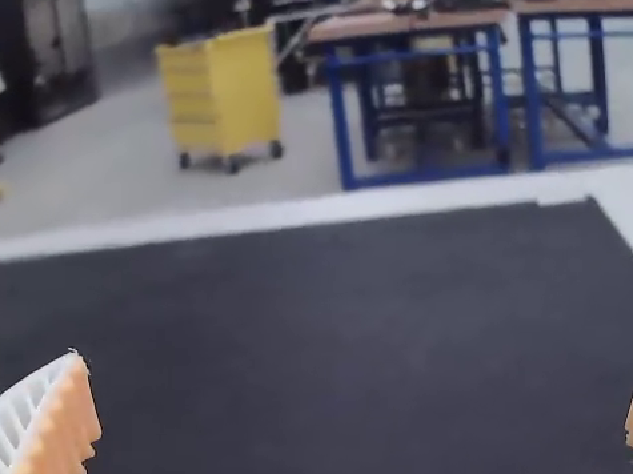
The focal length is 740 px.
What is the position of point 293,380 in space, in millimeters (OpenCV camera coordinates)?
(-20, 122, 621)

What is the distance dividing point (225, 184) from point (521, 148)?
167.9 cm

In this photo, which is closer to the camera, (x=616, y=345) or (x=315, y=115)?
(x=616, y=345)

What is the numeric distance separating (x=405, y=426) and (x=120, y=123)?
6172mm

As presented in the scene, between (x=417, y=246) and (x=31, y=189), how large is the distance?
182.42 inches

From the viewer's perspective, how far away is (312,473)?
1.599ft

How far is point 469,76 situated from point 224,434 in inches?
155.69

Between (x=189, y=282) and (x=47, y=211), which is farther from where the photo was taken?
(x=47, y=211)

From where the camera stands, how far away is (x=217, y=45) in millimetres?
4197

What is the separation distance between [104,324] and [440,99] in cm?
374.2

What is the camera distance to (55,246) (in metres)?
1.132

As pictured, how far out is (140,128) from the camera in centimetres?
600.4

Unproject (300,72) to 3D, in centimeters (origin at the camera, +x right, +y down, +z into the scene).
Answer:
(-15.4, -149.2, 651.6)

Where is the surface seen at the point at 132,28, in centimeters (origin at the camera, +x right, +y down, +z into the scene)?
(-198.4, -223.8, 732.3)

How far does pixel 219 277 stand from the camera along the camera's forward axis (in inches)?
34.89

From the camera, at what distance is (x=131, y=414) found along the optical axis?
59.8 cm

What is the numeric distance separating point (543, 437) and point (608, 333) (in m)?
0.168

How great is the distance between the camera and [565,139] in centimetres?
381.3

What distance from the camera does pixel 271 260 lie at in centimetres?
91.6

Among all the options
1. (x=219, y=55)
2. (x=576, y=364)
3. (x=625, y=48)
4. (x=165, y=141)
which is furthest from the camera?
(x=625, y=48)

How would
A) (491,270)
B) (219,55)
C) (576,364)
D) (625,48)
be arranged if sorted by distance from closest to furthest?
(576,364) → (491,270) → (219,55) → (625,48)

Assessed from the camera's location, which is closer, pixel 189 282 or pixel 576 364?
pixel 576 364

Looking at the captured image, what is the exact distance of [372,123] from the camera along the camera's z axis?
4.170 m
